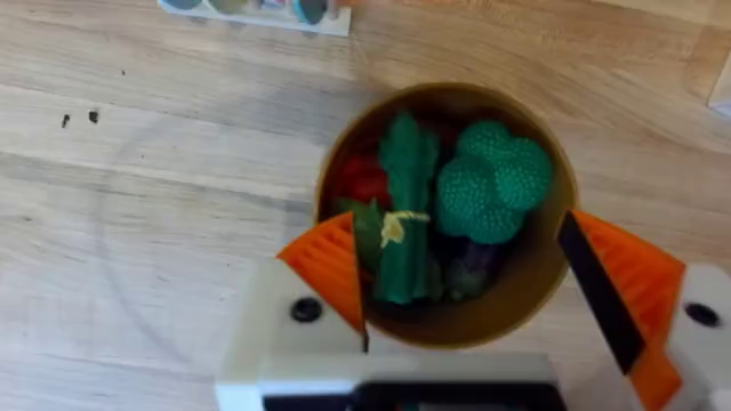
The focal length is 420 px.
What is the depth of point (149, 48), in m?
0.289
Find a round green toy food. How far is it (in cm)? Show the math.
Location: (493, 182)
Endpoints: (462, 235), (519, 138)
Size in the image = √((519 - 462)² + (235 - 138)²) = 113 px
Actual size ≈ 5.8 cm
Distance from the camera = focal length · actual size / size in the image = 420 · 5.8 / 113 = 21.6 cm
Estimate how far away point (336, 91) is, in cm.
30.0
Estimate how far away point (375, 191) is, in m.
0.242
